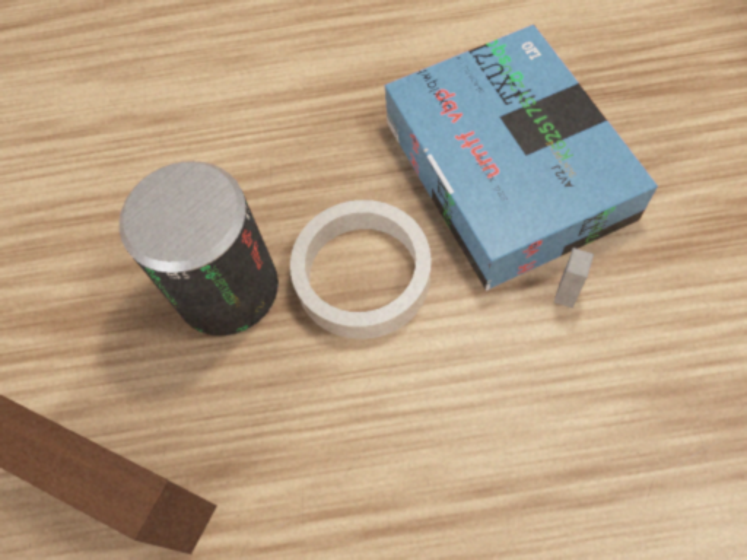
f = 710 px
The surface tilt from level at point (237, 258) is 90 deg.
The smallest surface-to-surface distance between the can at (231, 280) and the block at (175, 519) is 9 cm.
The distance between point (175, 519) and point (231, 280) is 14 cm.
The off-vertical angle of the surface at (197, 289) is 0 deg.
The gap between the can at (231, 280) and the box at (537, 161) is 13 cm.
